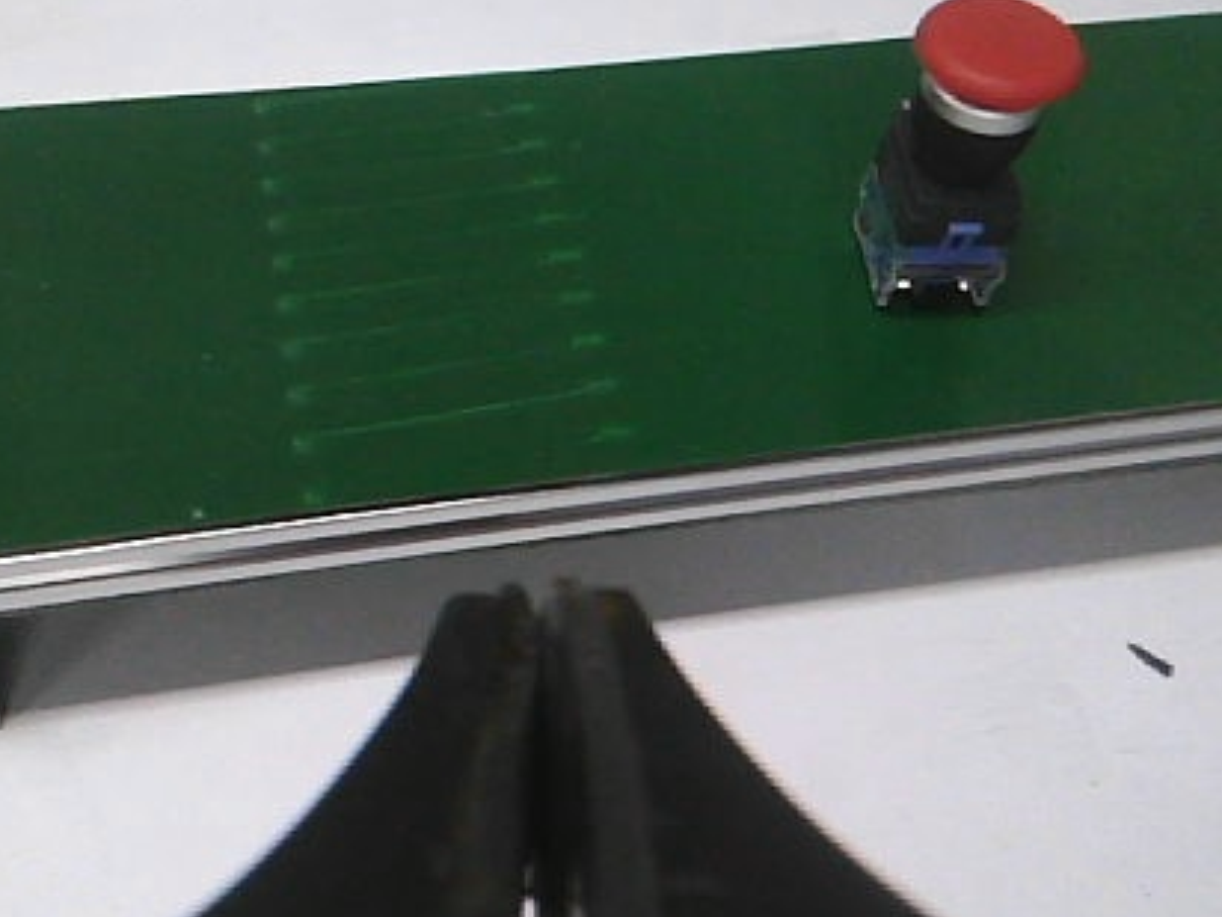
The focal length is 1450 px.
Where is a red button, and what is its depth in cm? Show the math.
Location: (998, 51)
Endpoints: (917, 53), (1084, 53)
Span in pixels = 1084 - 917 = 167 px
True span: about 3.6 cm
Depth = focal length * true span / span in pixels = 1450 * 3.6 / 167 = 31.3 cm
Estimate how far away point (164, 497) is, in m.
0.33
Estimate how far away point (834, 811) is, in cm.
36.2
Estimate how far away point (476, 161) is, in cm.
40.3
